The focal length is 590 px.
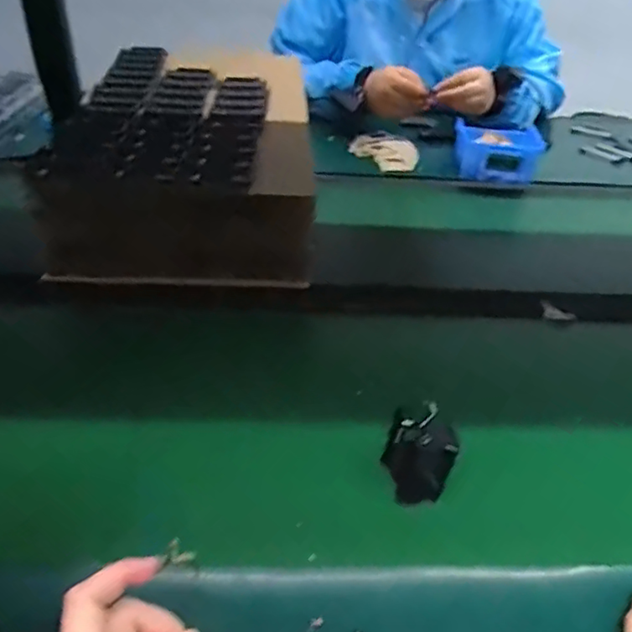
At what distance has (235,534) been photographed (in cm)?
54.2

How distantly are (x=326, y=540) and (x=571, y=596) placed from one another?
0.256 m

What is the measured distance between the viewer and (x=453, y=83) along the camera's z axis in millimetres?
1004

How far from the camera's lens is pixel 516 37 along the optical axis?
3.712 ft

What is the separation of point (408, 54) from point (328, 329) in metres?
0.679

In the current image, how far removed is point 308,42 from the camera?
112.9cm

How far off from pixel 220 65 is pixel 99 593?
74.6cm

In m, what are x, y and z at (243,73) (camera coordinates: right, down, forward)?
(-0.106, -0.354, 0.856)

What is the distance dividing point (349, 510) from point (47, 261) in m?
0.468

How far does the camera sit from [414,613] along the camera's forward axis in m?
0.378

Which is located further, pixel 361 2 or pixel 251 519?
pixel 361 2

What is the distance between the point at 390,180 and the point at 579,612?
639mm

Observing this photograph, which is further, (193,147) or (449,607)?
(193,147)

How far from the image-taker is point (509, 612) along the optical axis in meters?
0.379

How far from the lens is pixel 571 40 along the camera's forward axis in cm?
210.1

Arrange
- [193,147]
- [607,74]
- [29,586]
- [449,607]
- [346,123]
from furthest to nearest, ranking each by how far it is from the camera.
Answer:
[607,74]
[346,123]
[193,147]
[29,586]
[449,607]

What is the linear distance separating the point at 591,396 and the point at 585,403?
0.011 meters

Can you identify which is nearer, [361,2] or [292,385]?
[292,385]

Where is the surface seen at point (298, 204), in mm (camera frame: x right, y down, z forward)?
(-18, -115, 609)

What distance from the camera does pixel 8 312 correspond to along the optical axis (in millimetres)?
736

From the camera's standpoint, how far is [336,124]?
1.046 metres

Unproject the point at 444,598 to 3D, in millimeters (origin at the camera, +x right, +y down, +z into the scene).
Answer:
(84, 184, 382)

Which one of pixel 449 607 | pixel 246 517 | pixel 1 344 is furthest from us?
pixel 1 344
